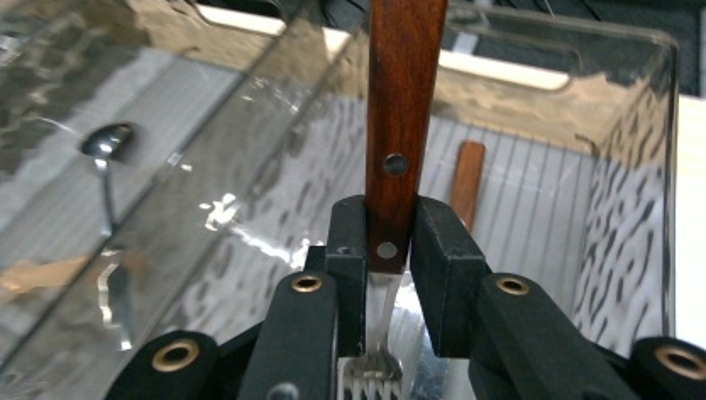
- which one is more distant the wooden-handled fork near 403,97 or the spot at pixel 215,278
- The spot at pixel 215,278.
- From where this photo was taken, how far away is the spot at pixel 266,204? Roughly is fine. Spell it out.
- Seven inches.
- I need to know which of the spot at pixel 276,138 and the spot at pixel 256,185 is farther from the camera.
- The spot at pixel 276,138.
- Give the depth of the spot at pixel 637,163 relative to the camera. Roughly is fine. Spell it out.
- Seven inches.
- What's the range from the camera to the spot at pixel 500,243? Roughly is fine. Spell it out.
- Eight inches.
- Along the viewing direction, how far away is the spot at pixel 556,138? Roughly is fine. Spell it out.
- Nine inches.
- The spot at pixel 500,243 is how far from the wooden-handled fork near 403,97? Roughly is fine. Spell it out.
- Six inches.
